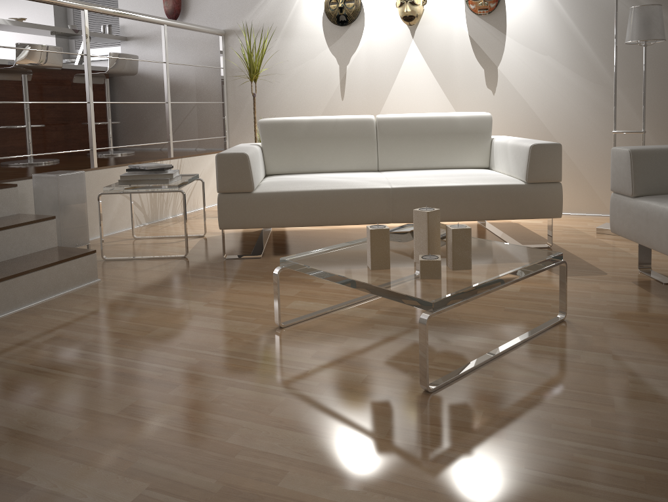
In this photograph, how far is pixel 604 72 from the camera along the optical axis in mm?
3724

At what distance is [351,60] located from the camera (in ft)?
14.4

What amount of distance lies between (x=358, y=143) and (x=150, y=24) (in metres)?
2.83

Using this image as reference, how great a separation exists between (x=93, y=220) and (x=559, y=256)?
2853 millimetres

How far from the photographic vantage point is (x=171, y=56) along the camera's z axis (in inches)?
199

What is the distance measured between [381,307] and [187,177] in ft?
5.47

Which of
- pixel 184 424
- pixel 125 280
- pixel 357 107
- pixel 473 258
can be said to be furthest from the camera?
pixel 357 107

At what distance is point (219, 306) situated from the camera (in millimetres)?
2391

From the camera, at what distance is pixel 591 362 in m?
1.80

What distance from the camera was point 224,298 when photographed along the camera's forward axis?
8.15 ft

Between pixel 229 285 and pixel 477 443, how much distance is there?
4.93 ft

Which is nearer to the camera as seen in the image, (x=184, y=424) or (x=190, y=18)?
(x=184, y=424)

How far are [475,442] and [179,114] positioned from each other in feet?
14.6

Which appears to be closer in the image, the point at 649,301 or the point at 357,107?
the point at 649,301

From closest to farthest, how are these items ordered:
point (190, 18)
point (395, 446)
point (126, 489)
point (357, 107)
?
point (126, 489) < point (395, 446) < point (357, 107) < point (190, 18)

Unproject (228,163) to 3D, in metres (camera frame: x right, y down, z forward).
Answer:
(-0.53, -0.44, 2.85)

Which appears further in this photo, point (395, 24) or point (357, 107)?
point (357, 107)

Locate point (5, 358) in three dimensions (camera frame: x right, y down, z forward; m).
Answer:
(-1.07, 0.34, 1.96)

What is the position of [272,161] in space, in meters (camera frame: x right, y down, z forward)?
(-0.37, -0.54, 3.46)

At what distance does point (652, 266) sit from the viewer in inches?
108

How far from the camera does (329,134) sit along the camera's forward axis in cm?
346

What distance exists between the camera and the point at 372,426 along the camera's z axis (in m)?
1.50

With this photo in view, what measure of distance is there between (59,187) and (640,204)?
2798 millimetres
